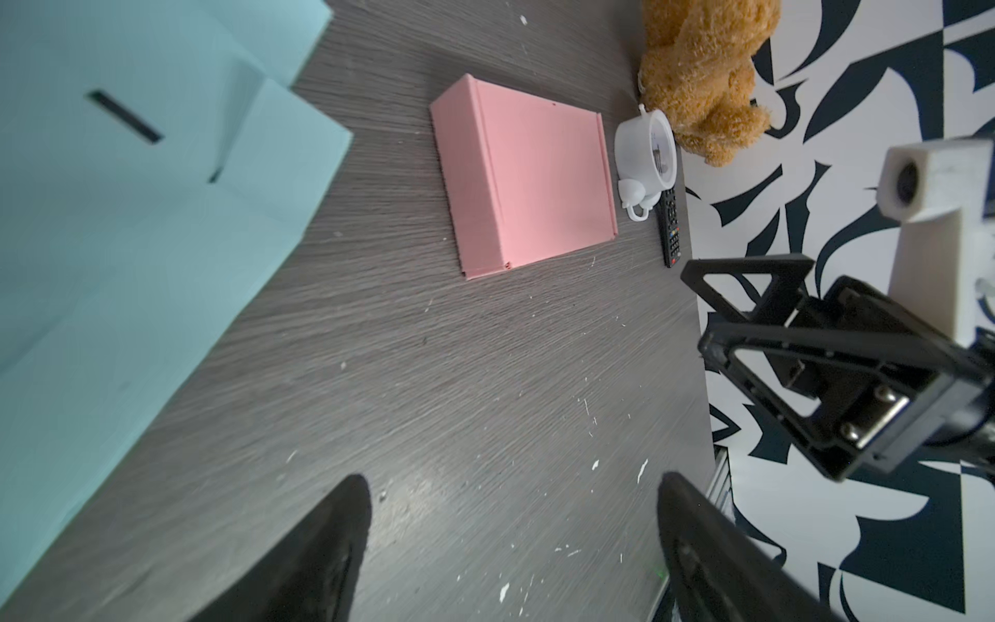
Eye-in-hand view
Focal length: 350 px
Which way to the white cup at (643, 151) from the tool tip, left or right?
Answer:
Right.
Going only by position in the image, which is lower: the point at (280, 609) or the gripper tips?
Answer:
The point at (280, 609).
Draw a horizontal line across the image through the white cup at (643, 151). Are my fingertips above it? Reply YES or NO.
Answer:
NO.
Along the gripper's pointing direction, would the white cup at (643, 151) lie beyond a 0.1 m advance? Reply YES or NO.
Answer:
YES.
